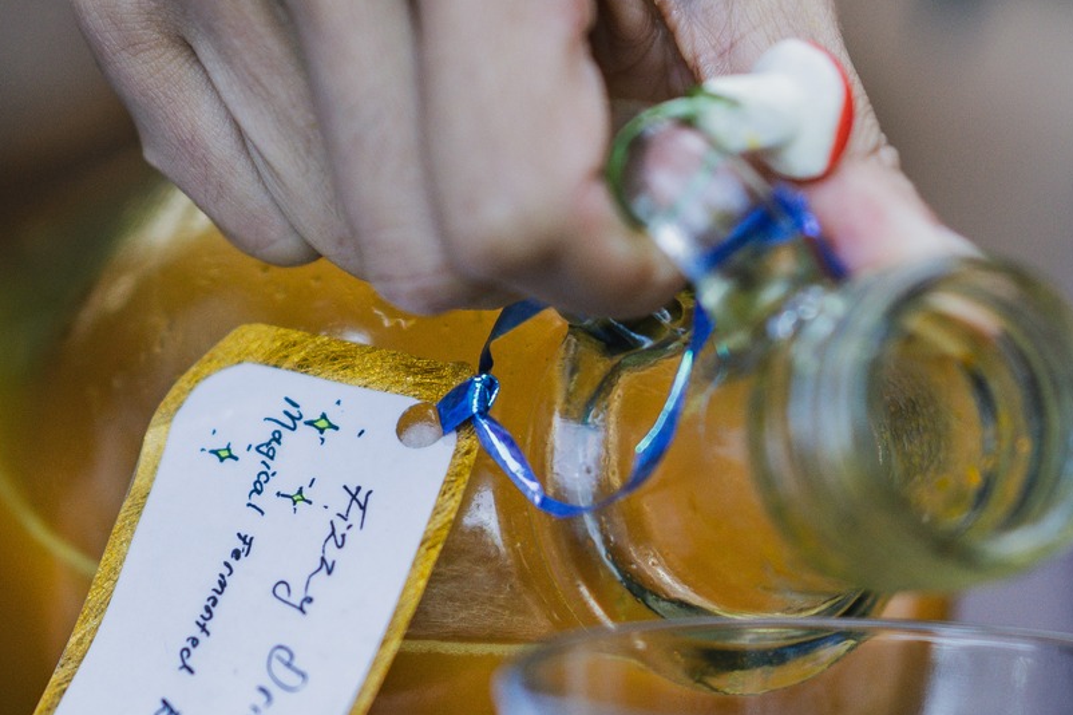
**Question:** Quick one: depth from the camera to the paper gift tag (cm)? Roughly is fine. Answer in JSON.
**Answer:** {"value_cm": 30}

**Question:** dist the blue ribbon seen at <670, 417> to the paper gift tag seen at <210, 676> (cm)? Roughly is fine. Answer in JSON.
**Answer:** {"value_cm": 6}

